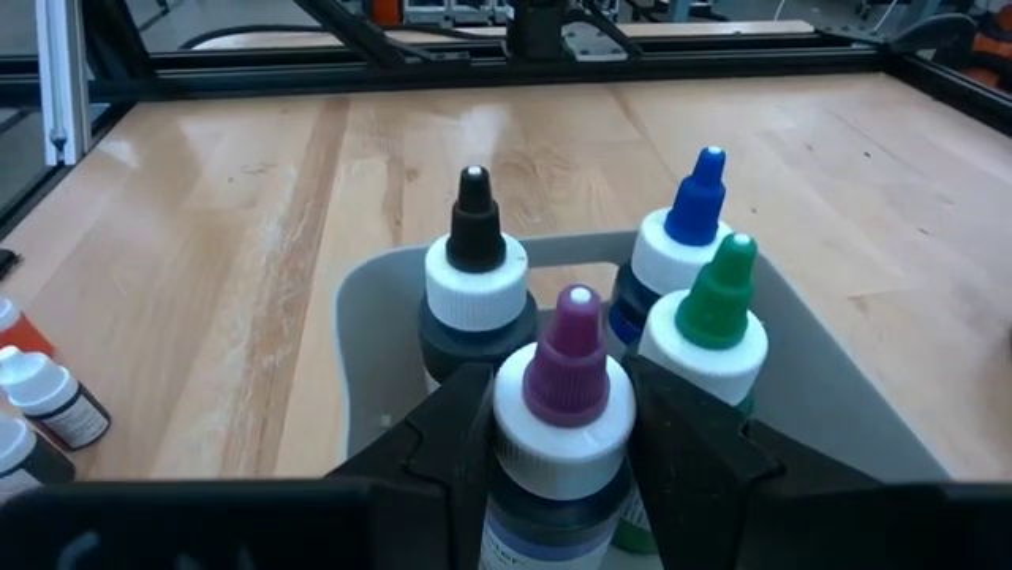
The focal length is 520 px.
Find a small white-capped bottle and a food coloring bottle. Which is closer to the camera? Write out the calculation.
Small white-capped bottle: pixel (57, 404), depth ≈ 18.3 cm
Food coloring bottle: pixel (563, 402), depth ≈ 8.6 cm
Compare the depths: 8.6 < 18.3
Closer to the camera: food coloring bottle
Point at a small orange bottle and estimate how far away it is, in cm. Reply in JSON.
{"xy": [19, 333], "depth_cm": 21.7}
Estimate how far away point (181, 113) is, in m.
0.424
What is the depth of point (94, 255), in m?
0.286
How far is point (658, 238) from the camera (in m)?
0.141
